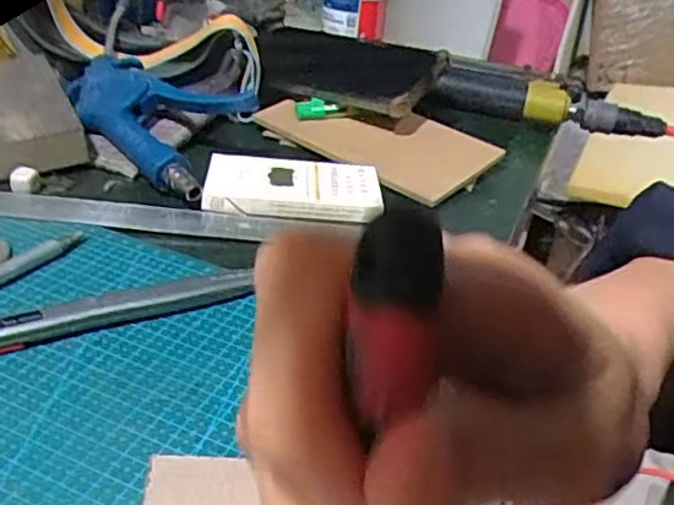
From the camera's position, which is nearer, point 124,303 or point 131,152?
point 124,303

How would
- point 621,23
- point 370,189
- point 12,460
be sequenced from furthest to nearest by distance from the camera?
point 621,23 → point 370,189 → point 12,460

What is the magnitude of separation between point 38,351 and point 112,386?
1.49 inches

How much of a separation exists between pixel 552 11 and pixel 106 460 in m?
1.58

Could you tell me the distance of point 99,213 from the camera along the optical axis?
38.6cm

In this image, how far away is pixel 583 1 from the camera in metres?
1.27

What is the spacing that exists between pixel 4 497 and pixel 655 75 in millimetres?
1396

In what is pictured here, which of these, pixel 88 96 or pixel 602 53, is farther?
pixel 602 53

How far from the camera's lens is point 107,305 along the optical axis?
298 millimetres

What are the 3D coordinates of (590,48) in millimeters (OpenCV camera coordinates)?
(503, -405, 1379)

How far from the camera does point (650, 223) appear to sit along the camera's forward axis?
12.21 inches

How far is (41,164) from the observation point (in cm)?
41.4

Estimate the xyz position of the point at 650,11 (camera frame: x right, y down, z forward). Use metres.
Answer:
(0.585, -0.450, 1.297)

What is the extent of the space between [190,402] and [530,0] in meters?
1.45

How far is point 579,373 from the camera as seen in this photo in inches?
5.20

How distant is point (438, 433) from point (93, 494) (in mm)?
164

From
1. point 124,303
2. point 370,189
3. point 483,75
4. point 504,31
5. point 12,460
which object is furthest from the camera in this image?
point 504,31

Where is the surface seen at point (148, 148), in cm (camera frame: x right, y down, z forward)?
(-11.5, -6.3, 42.3)

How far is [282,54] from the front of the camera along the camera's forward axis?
0.55 meters

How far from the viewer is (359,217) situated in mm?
410

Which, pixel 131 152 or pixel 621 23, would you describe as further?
pixel 621 23

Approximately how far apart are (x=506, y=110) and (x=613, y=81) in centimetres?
93.7

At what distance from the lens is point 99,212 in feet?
1.27
